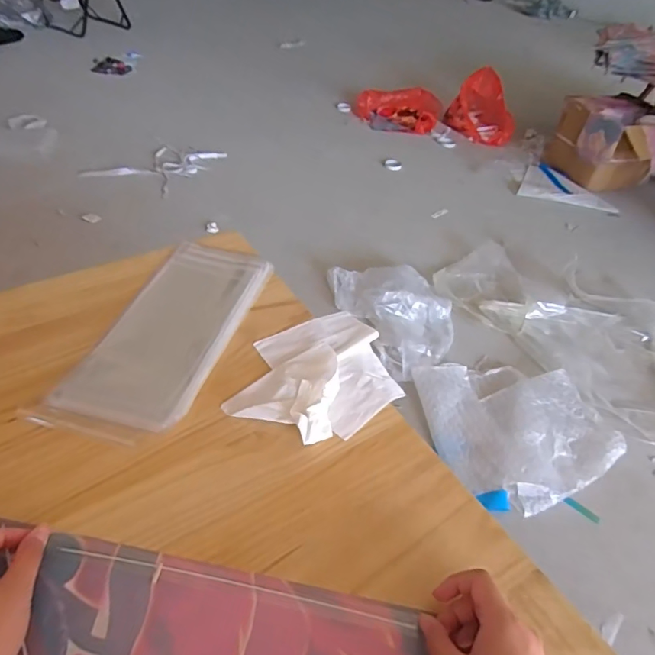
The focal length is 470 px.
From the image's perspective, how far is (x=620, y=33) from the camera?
79.63 inches

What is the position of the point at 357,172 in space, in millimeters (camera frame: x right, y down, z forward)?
(135, -690, 2103)

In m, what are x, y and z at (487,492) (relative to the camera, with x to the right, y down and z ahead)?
(0.355, 0.366, 1.047)

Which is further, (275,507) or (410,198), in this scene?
(410,198)

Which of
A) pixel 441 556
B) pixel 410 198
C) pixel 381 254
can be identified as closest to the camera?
pixel 441 556

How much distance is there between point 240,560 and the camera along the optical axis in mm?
446

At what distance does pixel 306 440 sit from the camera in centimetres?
52.5

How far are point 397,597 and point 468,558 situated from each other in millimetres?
81

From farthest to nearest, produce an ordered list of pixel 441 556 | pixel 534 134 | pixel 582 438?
pixel 534 134
pixel 582 438
pixel 441 556

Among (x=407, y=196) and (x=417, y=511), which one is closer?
(x=417, y=511)

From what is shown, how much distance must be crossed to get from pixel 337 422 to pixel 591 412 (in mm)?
922

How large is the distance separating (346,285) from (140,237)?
75.9 cm

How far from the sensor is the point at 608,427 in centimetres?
116.5

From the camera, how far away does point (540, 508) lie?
103.3 centimetres

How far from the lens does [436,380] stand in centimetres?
122.5

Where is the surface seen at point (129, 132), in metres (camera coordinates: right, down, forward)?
(-0.918, -0.903, 2.183)

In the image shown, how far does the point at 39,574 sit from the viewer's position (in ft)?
1.354

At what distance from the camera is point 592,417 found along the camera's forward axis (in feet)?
3.907

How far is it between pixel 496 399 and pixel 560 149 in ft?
4.669

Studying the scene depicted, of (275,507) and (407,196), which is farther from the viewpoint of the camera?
(407,196)

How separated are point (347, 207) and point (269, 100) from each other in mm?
1075

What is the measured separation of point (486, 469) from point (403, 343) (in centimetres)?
37.8

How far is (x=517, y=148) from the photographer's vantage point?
2211mm
